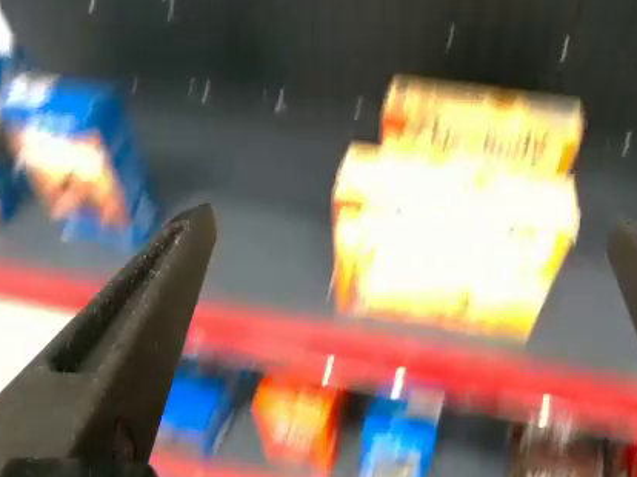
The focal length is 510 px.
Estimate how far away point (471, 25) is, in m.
0.526
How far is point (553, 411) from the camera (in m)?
0.432
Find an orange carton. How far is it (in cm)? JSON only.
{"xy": [465, 120], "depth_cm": 44.4}
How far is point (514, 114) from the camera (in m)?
0.447
